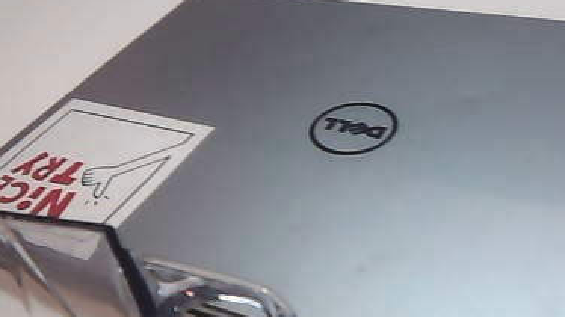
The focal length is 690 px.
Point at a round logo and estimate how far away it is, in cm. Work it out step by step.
Position in the image: (358, 127)
Endpoints: (310, 129), (396, 129)
Size in pixels = 396 − 310 = 86 px
Real size ≈ 3.9 cm
Depth = focal length × real size ÷ size in pixels = 690 × 3.9 ÷ 86 = 31.3 cm
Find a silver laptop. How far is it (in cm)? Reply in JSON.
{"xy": [502, 210], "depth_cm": 25.9}
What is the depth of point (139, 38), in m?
0.401
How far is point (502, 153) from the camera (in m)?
0.283
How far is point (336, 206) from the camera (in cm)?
27.4
